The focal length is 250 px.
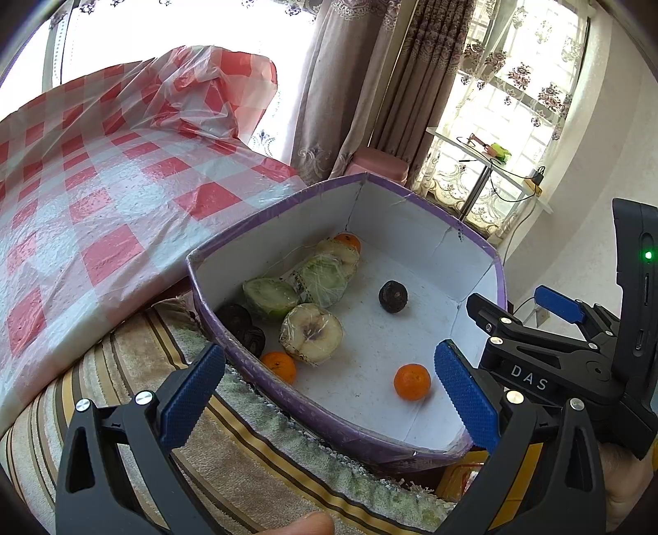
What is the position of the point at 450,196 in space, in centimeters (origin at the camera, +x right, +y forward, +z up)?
(87.7, 165.8, 56.6)

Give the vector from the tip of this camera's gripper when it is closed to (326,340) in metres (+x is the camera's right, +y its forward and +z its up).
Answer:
(-0.004, 0.119, -0.032)

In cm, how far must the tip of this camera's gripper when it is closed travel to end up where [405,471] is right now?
12.0

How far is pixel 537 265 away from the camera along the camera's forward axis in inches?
41.75

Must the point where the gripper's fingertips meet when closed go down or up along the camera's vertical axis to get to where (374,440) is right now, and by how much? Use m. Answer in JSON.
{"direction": "down", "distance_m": 0.054}

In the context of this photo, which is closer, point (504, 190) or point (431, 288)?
point (431, 288)

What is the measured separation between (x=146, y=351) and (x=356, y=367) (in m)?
0.213

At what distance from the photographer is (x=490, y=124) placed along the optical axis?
4.200 ft

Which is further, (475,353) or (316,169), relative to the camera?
(316,169)

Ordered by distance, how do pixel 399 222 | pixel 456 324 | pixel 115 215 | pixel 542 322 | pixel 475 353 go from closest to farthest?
pixel 115 215 < pixel 475 353 < pixel 456 324 < pixel 399 222 < pixel 542 322

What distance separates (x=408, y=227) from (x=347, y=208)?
10.1 cm

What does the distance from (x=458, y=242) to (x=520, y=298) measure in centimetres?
129.0

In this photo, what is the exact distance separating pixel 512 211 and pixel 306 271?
174.0cm

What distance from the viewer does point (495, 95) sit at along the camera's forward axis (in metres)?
1.123

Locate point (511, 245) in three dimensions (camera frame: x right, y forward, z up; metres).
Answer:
(1.054, 1.198, 0.164)

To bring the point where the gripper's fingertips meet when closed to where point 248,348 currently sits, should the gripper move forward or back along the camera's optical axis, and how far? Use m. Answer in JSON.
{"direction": "forward", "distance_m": 0.099}

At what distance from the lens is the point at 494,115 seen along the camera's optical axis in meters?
1.227

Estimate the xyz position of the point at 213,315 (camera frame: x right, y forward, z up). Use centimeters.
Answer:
(-7.2, 14.4, -2.6)

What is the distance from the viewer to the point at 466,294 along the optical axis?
0.367 meters

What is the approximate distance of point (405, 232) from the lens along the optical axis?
388 millimetres

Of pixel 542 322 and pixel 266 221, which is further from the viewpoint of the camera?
pixel 542 322

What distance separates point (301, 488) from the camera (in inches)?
3.56

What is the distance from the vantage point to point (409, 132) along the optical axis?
1.282 metres

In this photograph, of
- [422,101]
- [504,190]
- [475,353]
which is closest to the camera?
[475,353]

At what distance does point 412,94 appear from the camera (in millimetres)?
1127

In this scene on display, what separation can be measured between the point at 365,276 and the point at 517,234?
1.327m

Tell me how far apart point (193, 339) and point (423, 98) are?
153.3 cm
